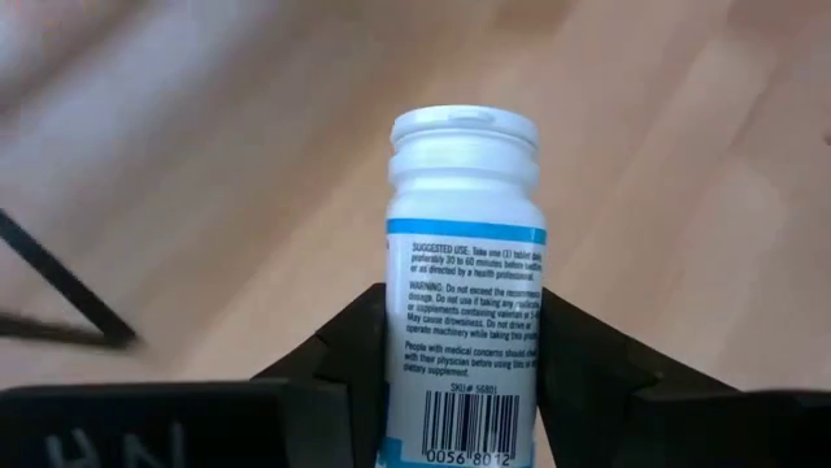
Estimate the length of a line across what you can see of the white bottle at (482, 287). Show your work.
Actual size ≈ 3.3 cm
Edges: (386, 284), (540, 290)
Size in the image = √((540 − 386)² + (290 − 284)²) = 154 px
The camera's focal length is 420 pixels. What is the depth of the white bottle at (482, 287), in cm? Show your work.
Depth = focal length × actual size ÷ size in the image = 420 × 3.3 ÷ 154 = 9.0 cm
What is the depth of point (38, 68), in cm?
28.3
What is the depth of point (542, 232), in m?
0.092
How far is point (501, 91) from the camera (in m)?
0.279
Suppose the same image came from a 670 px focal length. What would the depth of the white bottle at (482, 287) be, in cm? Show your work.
Depth = focal length × actual size ÷ size in the image = 670 × 3.3 ÷ 154 = 14.4 cm
